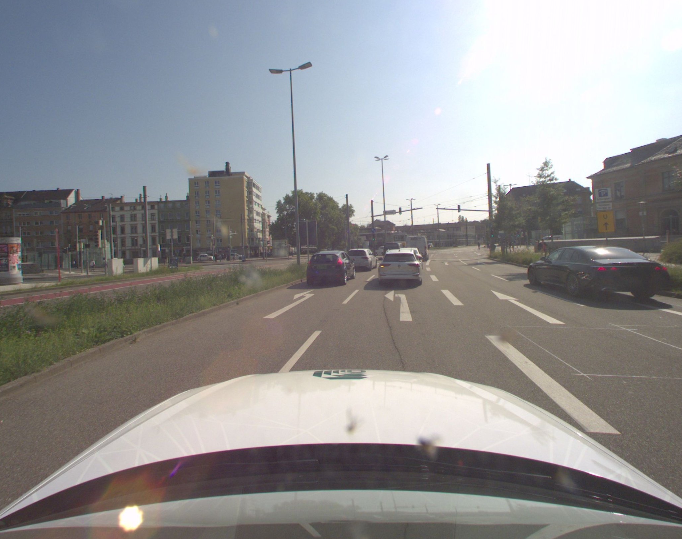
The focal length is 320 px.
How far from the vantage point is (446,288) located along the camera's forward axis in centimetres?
1175

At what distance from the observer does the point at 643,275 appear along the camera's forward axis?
8079 millimetres

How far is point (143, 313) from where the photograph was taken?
6.19 m

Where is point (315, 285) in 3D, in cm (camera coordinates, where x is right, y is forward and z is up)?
(-107, 1334, -63)

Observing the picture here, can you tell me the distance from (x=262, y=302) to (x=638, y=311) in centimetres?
917

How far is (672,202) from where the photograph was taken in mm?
40393

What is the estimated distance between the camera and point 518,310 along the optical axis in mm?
7787

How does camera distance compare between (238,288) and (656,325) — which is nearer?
(656,325)

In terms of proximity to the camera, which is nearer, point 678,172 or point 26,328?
point 26,328

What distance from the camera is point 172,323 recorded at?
6.57 meters

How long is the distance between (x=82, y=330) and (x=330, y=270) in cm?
875

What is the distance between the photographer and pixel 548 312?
24.2 feet

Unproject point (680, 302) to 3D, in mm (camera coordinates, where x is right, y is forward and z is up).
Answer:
(8535, 8363, -793)

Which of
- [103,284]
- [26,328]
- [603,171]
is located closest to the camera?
[26,328]

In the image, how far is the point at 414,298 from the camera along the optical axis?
9.67 meters

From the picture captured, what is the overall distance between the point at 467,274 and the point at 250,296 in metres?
12.1

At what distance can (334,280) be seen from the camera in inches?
514

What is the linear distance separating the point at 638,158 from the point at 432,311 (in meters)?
56.5

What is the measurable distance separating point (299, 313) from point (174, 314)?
268 centimetres

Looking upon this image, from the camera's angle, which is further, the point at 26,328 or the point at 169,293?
the point at 169,293

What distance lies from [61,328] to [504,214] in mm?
31623

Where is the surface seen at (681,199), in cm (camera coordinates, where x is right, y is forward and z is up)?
(4116, 3944, 845)

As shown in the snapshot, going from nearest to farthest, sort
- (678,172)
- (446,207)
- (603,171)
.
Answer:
(678,172) < (446,207) < (603,171)
